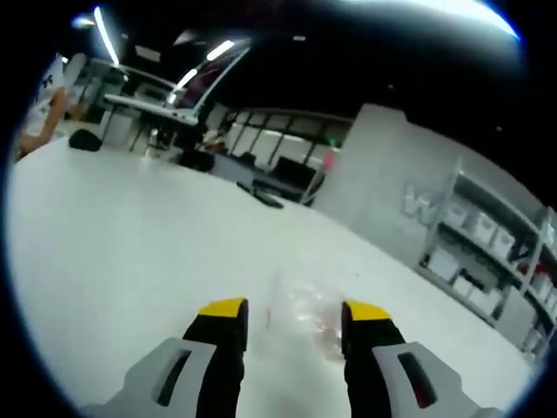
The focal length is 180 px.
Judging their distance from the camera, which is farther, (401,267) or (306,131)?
(306,131)

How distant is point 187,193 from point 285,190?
7.253ft

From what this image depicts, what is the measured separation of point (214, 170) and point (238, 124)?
10.822 feet

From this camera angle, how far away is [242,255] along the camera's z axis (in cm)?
20.7

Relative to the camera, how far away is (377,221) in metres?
2.376

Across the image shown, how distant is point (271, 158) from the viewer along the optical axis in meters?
4.195

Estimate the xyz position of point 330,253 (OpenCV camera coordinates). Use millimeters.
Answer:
(85, 79, 386)

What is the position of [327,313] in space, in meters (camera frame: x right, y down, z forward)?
(0.038, 0.101, 0.171)

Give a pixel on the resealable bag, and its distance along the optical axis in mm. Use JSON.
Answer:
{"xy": [304, 311], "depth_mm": 160}

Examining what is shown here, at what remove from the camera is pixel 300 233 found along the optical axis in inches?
16.58

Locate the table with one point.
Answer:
(112, 234)

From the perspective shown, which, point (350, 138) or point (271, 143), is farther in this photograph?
point (271, 143)

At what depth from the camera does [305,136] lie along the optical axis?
3.819 m

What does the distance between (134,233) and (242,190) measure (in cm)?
46.0

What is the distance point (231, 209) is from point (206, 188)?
0.108m

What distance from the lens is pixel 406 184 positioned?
2199 millimetres

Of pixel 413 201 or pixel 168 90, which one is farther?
pixel 168 90

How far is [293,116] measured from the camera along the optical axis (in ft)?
13.156

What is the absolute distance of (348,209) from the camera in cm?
257.0
